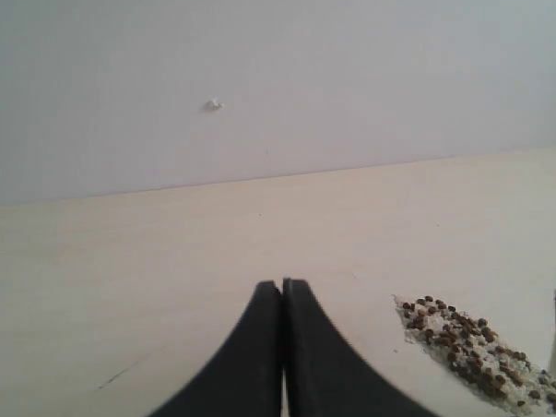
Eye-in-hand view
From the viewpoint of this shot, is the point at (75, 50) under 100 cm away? yes
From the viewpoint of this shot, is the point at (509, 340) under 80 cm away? yes
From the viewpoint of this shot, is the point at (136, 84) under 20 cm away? no
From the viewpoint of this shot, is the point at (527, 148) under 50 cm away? no
